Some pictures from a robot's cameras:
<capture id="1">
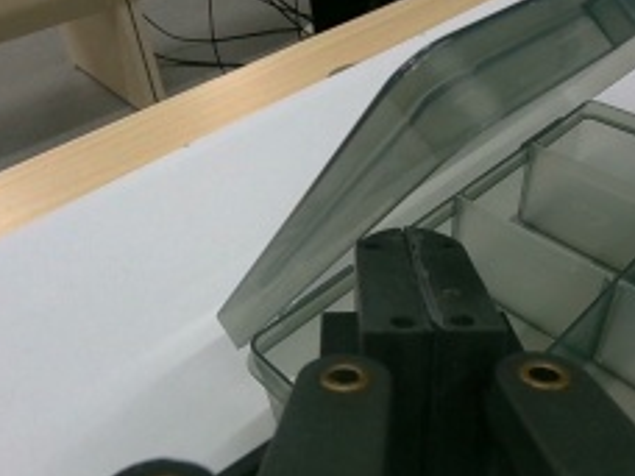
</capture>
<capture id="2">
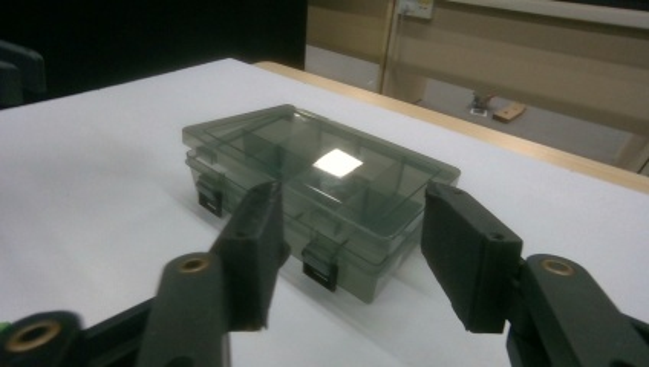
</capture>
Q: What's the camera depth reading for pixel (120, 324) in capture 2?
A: It's 61 millimetres away.
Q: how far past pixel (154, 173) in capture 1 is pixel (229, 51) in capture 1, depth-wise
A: I'd say 1638 millimetres.
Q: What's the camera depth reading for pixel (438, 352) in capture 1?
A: Somewhere near 77 millimetres.
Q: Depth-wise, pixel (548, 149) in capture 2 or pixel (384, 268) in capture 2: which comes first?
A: Pixel (384, 268) in capture 2, it seems.
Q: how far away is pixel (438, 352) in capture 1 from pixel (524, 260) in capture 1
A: I'd say 145 millimetres.
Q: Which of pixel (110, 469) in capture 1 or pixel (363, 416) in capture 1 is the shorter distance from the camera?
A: That's pixel (363, 416) in capture 1.
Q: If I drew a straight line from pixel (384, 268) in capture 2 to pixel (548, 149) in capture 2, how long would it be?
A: Best guess: 388 millimetres.
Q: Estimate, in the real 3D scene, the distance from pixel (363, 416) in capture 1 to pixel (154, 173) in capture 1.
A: Straight line: 284 millimetres.
